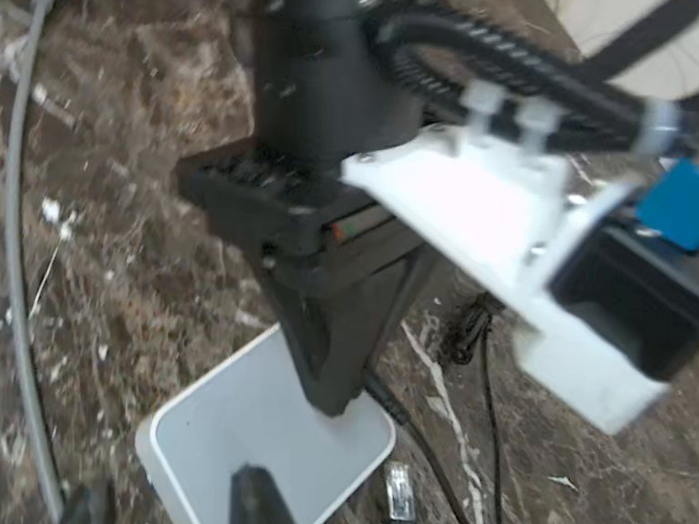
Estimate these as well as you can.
What's the camera depth reading for point (30, 289)?
Answer:
about 253 millimetres
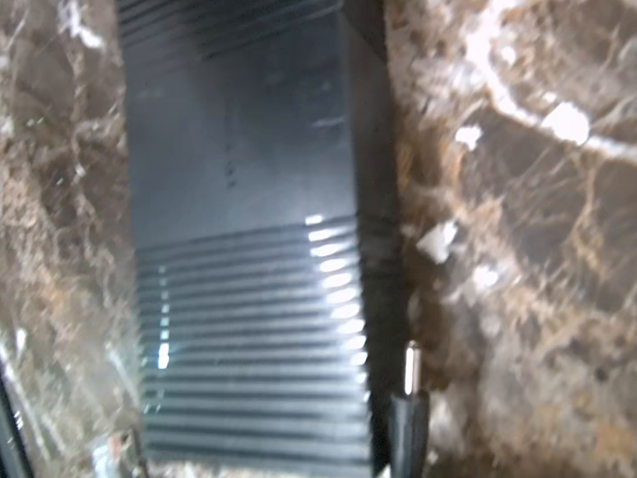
What's the camera depth reading for point (539, 325)?
Answer:
about 81 millimetres
